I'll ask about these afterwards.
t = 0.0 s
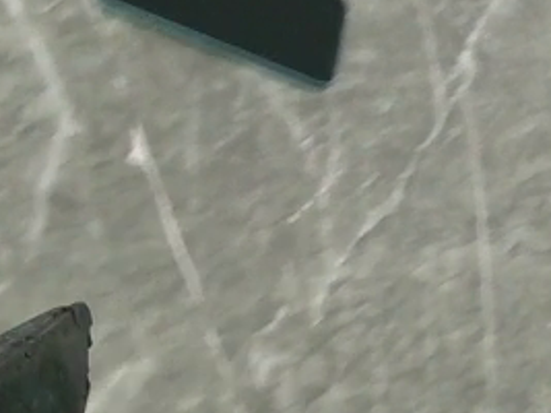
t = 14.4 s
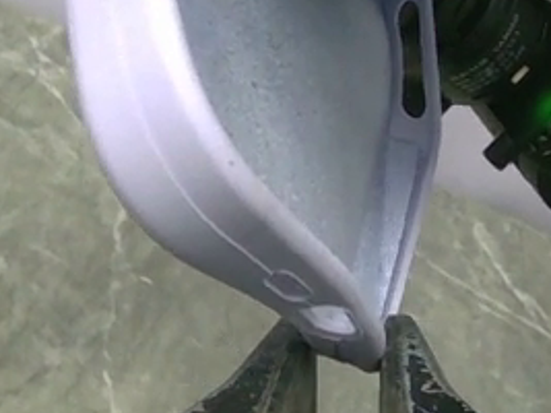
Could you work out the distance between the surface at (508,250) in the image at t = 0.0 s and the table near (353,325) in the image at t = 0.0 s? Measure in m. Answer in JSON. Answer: {"result_m": 0.122}
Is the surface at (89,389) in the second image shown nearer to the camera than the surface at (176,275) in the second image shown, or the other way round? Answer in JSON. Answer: {"result": "surface at (89,389) in the second image shown"}
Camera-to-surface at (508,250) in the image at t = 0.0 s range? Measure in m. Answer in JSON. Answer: {"result_m": 0.549}
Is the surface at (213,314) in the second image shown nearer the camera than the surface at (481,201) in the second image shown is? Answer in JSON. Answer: {"result": true}
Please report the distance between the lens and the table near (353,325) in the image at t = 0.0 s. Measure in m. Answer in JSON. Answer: {"result_m": 0.496}
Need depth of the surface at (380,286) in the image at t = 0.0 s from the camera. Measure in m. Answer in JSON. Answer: {"result_m": 0.510}
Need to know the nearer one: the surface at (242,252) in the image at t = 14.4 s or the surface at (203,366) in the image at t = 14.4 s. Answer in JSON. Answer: {"result": "surface at (242,252) in the image at t = 14.4 s"}
